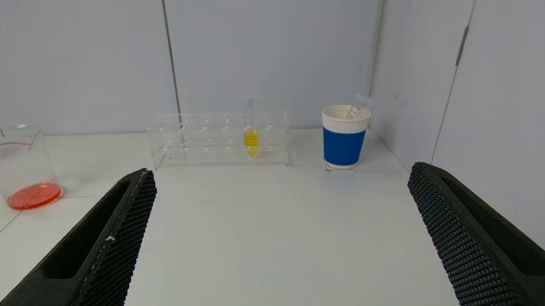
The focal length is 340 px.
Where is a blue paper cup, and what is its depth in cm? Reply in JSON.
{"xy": [344, 130], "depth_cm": 52.4}
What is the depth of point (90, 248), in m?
0.092
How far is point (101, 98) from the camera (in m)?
0.701
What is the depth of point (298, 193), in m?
0.507
